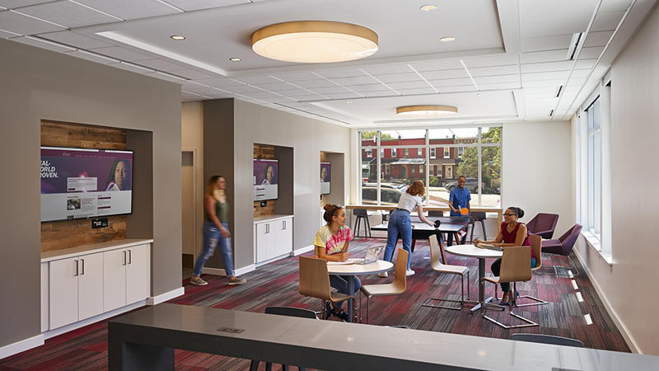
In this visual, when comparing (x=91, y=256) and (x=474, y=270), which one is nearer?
(x=91, y=256)

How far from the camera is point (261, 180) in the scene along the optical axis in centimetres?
1011

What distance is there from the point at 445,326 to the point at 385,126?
9076 millimetres

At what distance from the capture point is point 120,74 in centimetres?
630

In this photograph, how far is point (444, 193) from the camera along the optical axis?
14.2 m

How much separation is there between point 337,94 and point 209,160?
2.48 m

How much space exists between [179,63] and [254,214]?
15.5 feet

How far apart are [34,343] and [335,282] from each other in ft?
10.3

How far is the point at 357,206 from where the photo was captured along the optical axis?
1438 cm

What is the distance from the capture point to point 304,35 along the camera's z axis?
4.69 metres

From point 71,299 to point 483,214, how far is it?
32.4 feet

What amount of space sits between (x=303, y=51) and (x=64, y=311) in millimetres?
3760

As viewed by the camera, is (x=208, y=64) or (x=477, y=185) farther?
(x=477, y=185)

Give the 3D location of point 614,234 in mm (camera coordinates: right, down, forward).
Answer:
(3285, 564, 5883)

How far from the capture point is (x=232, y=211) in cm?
869

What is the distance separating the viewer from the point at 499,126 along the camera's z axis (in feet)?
44.4

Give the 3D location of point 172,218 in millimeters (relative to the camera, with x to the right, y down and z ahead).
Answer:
(-2210, 458, 7199)

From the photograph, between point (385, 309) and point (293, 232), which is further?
point (293, 232)

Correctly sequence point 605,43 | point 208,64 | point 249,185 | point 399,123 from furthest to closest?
1. point 399,123
2. point 249,185
3. point 208,64
4. point 605,43

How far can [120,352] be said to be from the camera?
241 centimetres

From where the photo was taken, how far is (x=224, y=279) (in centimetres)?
845

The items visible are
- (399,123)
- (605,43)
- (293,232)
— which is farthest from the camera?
(399,123)

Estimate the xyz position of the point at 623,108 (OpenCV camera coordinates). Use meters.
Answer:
(3.03, -0.80, 5.28)
